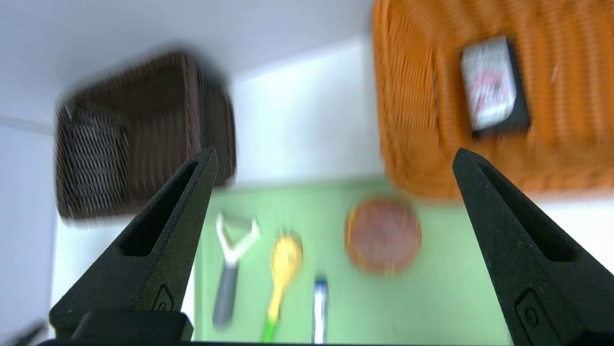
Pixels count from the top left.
Measured from the camera, the spot at (287,256) is thirty-eight centimetres away.
As the crow flies, the spot at (517,136) to the spot at (474,150) is four centimetres.
How much farther the spot at (89,111) is than the spot at (582,200) from the camera: twenty-five centimetres.
The depth gap between the spot at (412,194) and the farther spot at (474,150) is five centimetres.
The distance from the camera to the spot at (517,136) exceeds that to the spot at (538,335) by twenty-one centimetres.
